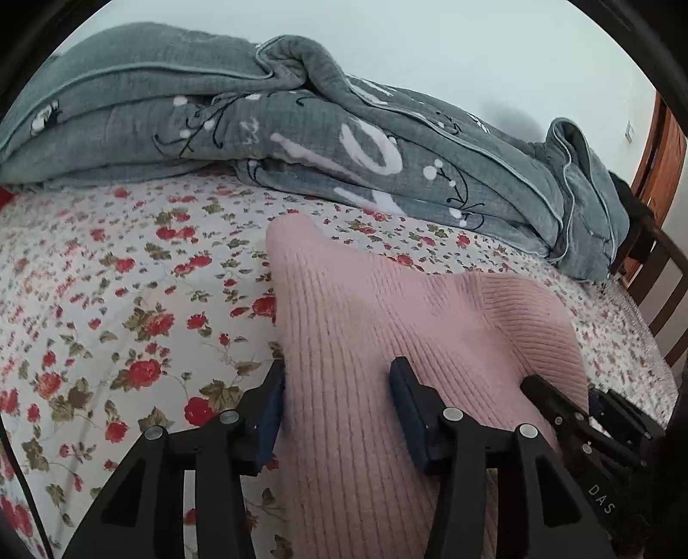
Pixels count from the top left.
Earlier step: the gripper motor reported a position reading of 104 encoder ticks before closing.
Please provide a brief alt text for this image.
Black gripper holding pink ribbed fabric above a bed
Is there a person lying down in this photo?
No, there is no person in view.
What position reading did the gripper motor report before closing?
104 encoder ticks
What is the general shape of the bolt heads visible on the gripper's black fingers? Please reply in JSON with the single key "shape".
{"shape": "round"}
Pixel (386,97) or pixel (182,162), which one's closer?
pixel (182,162)
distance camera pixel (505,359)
5.7 inches
